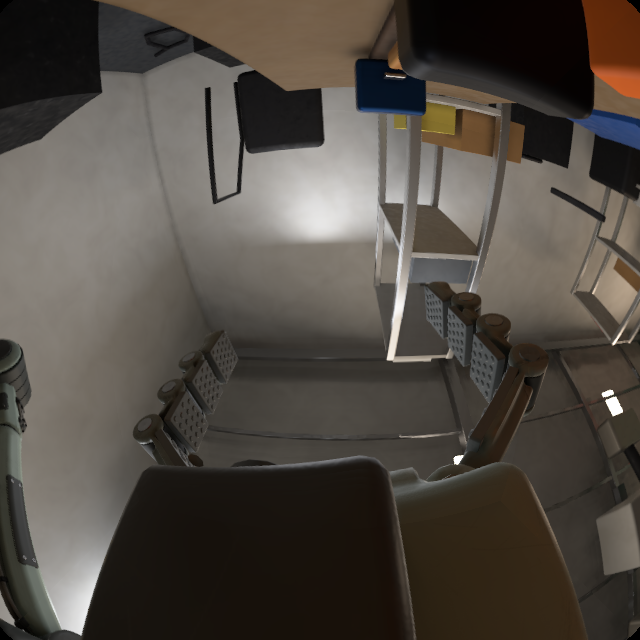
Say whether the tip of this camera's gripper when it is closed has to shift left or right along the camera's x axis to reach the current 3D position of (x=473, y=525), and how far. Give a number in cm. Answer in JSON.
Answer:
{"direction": "right", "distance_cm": 2.0}

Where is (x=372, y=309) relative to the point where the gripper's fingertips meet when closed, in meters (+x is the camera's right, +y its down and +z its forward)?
(0.577, -0.118, 2.763)

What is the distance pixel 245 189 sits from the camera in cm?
211.6

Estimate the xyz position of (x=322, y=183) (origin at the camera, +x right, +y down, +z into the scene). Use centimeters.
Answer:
(2.1, -115.6, 206.4)

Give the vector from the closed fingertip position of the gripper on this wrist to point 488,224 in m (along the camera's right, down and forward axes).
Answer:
(0.781, -0.447, 0.869)

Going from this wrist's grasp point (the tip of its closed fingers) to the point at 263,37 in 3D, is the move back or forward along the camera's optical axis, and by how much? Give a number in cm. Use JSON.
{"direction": "forward", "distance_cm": 8.8}

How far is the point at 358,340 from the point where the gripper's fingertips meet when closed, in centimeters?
313.0

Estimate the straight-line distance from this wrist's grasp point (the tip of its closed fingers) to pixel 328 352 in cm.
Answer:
296.3

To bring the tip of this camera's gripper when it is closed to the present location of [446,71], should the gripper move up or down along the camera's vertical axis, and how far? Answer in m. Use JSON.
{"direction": "up", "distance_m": 0.137}

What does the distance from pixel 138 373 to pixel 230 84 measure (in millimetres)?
2523

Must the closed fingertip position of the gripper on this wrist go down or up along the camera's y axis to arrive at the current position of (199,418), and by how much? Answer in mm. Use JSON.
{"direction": "down", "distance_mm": 42}

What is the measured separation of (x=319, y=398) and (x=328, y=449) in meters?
0.640

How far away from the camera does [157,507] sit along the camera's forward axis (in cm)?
2.0

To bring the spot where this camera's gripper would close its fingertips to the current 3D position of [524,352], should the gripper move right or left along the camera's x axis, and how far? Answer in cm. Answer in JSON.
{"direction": "right", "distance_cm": 6.4}

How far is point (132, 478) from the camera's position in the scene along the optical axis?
5.110ft

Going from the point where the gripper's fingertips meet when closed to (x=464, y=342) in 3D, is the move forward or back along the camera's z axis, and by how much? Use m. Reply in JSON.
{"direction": "back", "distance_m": 0.050}

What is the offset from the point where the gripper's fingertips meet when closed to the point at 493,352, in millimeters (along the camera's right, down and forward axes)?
(56, 9, -73)

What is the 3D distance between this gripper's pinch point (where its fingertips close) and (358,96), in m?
0.494

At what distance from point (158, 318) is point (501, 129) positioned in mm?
2809

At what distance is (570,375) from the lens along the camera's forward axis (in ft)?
8.277
